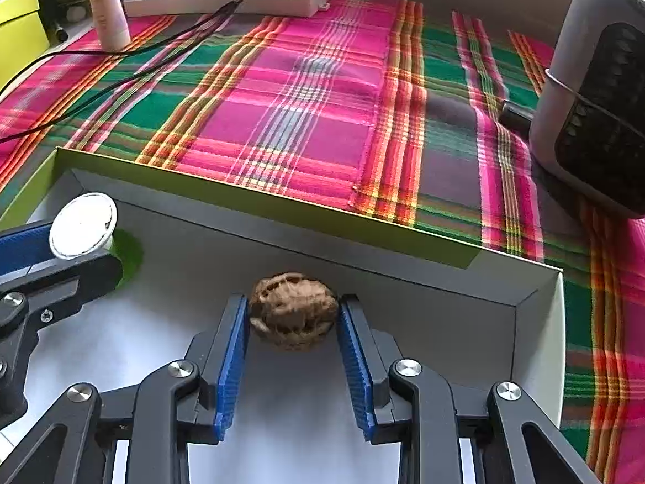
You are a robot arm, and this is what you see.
**What depth would a depth sensor at the camera report for the walnut?**
~10.5 centimetres.

**How about the walnut, does it exceed 7 centimetres across?**
No.

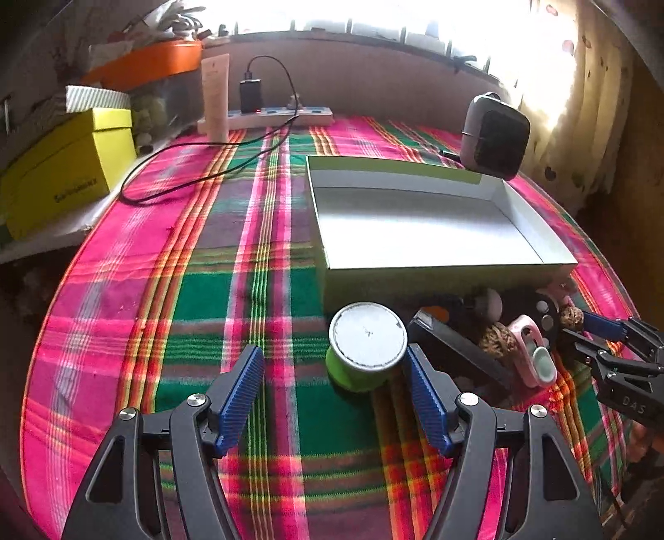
**What depth would a depth sensor at the camera report for the green tub?**
~10.2 centimetres.

**How about the green tub, does it exceed 1 centimetre across?**
Yes.

